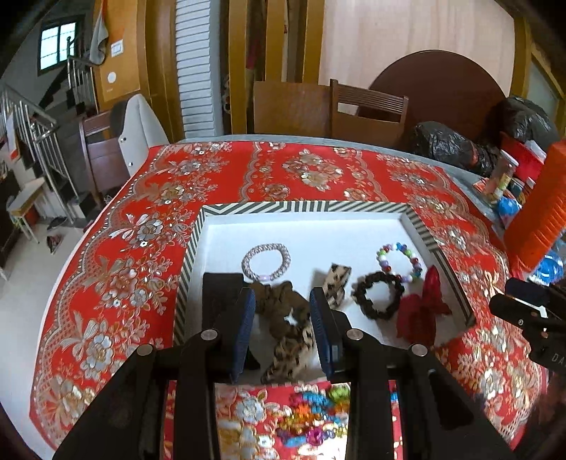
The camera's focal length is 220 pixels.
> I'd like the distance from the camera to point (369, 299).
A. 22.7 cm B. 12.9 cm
A
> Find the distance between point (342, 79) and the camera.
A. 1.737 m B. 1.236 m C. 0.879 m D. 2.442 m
C
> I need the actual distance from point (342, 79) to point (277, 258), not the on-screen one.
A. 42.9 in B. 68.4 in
A
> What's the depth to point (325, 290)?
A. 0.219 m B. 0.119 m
A
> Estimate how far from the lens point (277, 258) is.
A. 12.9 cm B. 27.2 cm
B
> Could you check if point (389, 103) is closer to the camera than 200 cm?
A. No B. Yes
B
